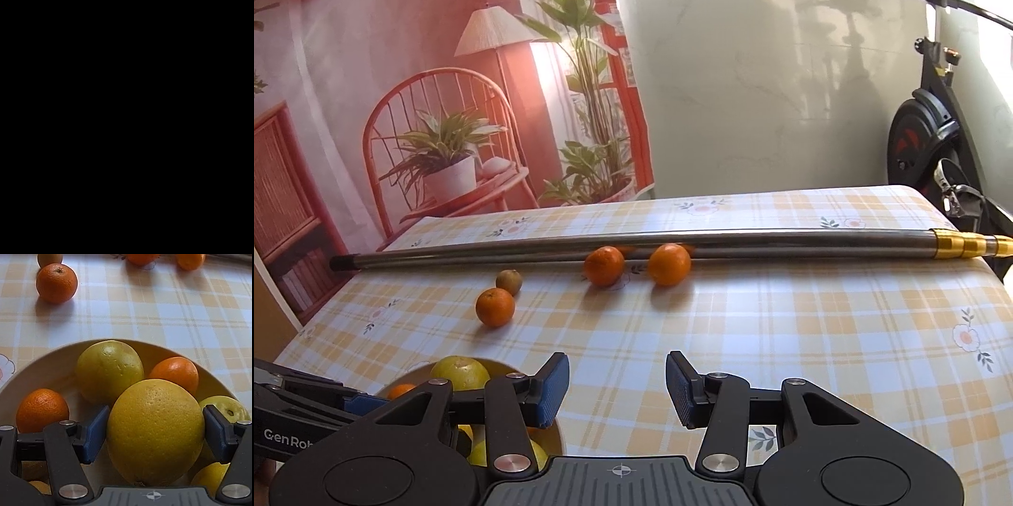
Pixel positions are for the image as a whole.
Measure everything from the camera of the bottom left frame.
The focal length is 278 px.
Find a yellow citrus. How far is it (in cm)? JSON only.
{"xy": [109, 370], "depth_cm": 16.9}
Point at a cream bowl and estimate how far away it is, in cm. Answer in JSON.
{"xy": [48, 370], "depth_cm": 18.1}
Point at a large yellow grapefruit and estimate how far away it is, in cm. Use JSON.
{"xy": [156, 431], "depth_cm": 11.2}
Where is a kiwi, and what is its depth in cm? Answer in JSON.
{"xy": [49, 254], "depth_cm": 24.7}
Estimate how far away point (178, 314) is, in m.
0.280
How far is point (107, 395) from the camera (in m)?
0.171
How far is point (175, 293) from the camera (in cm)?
29.9
